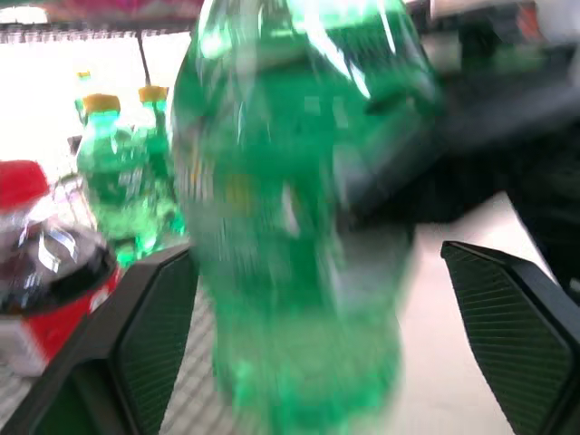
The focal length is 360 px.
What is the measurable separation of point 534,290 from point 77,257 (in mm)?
177

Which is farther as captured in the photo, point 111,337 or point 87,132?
point 87,132

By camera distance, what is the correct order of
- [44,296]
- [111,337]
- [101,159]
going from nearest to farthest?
1. [111,337]
2. [44,296]
3. [101,159]

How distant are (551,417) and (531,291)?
0.070 ft

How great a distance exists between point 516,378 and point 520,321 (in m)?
0.012

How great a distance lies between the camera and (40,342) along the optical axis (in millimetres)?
162

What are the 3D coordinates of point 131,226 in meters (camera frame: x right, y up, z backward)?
(-0.143, -0.007, -0.324)

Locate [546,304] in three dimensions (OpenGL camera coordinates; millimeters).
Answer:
(46, -15, -64)

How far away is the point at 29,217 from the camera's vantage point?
15.8cm

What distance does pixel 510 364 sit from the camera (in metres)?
0.072

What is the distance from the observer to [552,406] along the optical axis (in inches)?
2.39

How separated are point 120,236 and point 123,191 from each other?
44mm

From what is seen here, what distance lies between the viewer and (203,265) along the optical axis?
9.4 centimetres

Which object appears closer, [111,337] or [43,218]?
[111,337]

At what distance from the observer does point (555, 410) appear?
6.0cm

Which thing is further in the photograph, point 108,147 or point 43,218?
point 108,147

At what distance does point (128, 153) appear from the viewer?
0.305 metres

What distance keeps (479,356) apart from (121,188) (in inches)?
11.70

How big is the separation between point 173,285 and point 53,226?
0.400 feet

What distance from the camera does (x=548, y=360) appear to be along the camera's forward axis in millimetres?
61

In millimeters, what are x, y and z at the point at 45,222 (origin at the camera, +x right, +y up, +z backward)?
(-112, -2, -164)

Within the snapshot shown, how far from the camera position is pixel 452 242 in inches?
3.77

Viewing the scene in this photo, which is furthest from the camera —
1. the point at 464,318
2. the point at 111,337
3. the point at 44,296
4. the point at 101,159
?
the point at 101,159
